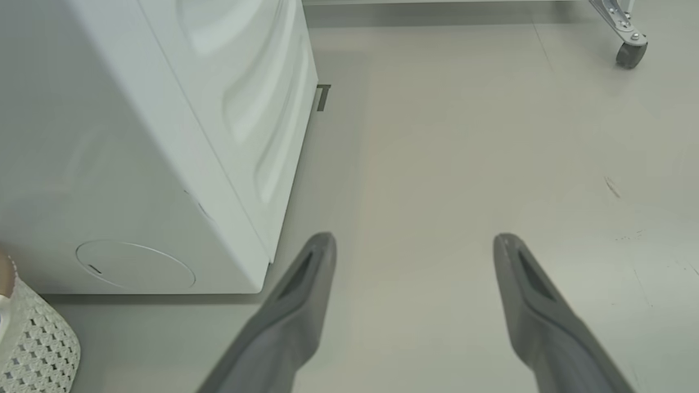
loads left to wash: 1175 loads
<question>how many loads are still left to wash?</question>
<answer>there are 1175 loads left to wash.</answer>
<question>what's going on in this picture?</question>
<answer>two grey gripper fingers point out over a plain pale floor, with a white appliance and part of a basket on the left and a caster wheel at the top right.</answer>
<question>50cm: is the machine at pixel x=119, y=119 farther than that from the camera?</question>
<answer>No</answer>
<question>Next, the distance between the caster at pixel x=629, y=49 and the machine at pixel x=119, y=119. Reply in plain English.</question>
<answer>The distance is about 82.0cm.</answer>
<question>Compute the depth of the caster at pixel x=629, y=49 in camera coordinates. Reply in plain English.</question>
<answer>I'd estimate 69.1cm.</answer>
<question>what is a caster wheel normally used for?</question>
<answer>it lets furniture or equipment roll around easily.</answer>
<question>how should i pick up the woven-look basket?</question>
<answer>gently, by its rim</answer>
